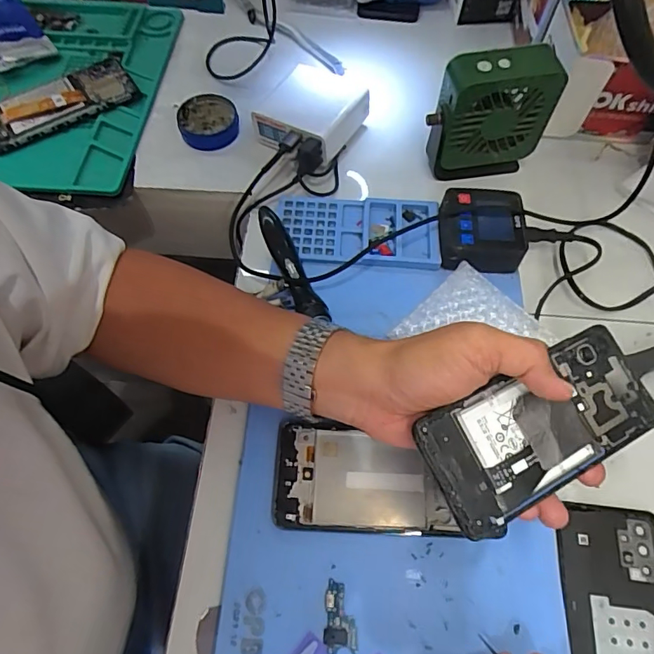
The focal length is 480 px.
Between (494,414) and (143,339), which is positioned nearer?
(494,414)

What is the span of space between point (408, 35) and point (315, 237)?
1.169ft

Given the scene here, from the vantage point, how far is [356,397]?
0.29 meters

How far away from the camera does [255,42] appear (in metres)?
0.57

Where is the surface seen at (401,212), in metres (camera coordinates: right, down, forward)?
(0.069, -0.106, 0.443)

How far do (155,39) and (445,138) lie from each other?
39.1cm

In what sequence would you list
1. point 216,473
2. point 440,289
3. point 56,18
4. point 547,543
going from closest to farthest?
point 547,543, point 216,473, point 440,289, point 56,18

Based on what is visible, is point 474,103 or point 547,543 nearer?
point 547,543

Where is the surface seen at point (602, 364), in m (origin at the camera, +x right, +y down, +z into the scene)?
(0.181, 0.024, 0.314)

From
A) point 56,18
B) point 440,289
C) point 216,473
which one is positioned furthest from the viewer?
point 56,18

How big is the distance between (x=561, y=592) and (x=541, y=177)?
0.38m

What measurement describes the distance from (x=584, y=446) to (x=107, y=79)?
1.885ft

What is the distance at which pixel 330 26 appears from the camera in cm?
61.9

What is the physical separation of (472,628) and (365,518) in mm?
93

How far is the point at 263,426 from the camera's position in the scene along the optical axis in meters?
0.35

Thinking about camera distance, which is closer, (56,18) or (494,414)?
(494,414)

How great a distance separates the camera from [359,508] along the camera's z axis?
332mm

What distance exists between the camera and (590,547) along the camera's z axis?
333 mm

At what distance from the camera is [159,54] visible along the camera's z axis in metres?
0.57

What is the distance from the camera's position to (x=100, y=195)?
0.47 meters

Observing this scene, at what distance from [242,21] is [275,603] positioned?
0.63 metres

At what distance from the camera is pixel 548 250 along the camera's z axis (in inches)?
17.20

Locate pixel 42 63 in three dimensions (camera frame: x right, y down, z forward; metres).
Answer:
(-0.327, -0.303, 0.551)
